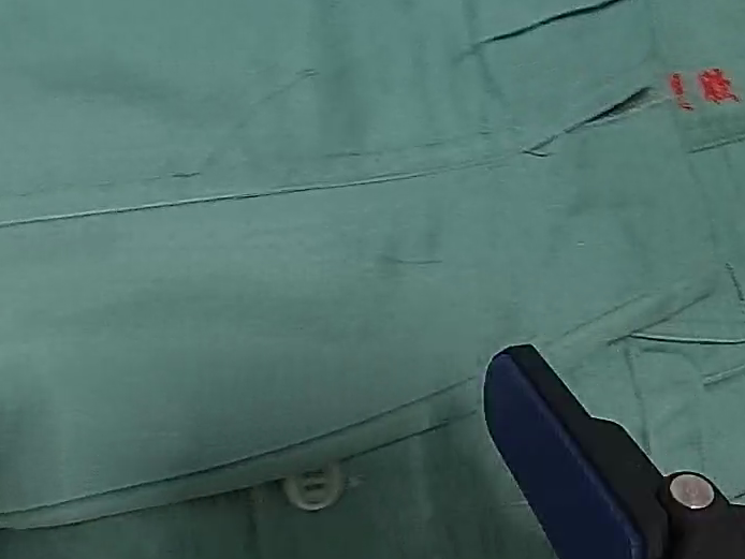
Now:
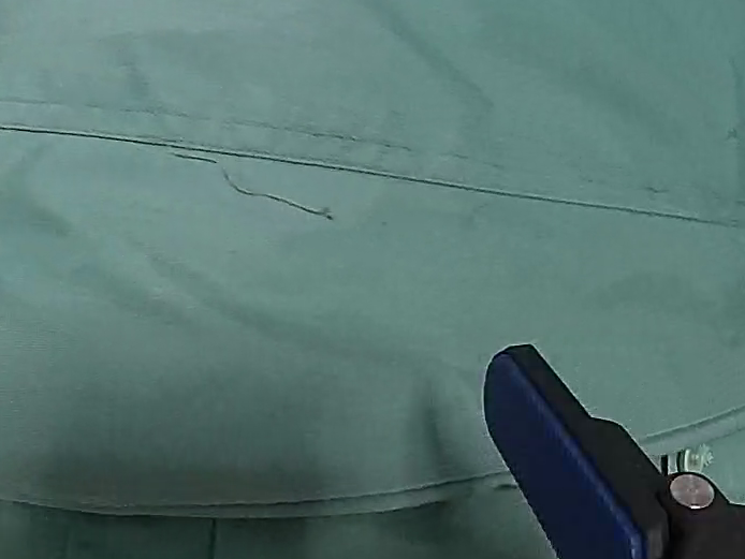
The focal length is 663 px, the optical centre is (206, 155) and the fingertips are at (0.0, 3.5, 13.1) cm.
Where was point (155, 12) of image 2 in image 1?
out of view
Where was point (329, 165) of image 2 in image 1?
out of view
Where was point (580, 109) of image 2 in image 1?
[76, 110]
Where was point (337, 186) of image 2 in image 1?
out of view
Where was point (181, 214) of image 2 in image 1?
out of view
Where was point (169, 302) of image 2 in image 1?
out of view
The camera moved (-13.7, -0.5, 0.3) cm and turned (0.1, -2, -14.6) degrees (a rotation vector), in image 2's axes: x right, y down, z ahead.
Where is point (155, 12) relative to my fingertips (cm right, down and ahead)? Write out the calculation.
Same point in image 1: out of view, so can't triangulate
Depth: about 17.3 cm
Right of the camera = (x - centre x) * depth / focal length = (155 - 206) * 17.3 / 663 = -1.3 cm
Down from the camera = (y - centre y) * depth / focal length = (12 - 155) * 17.3 / 663 = -3.7 cm
Offset = (right, down, depth) - fingertips = (-1.3, -3.7, 17.3) - (0.0, 3.5, 13.1) = (-1.3, -7.2, 4.2) cm
Would the fingertips close on that exact spot? no
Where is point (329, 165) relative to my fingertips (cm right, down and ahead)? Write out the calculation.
Same point in image 1: out of view, so can't triangulate
Depth: about 16.5 cm
Right of the camera = (x - centre x) * depth / focal length = (329 - 206) * 16.5 / 663 = 3.1 cm
Down from the camera = (y - centre y) * depth / focal length = (165 - 155) * 16.5 / 663 = 0.2 cm
Offset = (right, down, depth) - fingertips = (3.1, 0.2, 16.5) - (0.0, 3.5, 13.1) = (3.1, -3.3, 3.4) cm
Would the fingertips close on that exact spot? no
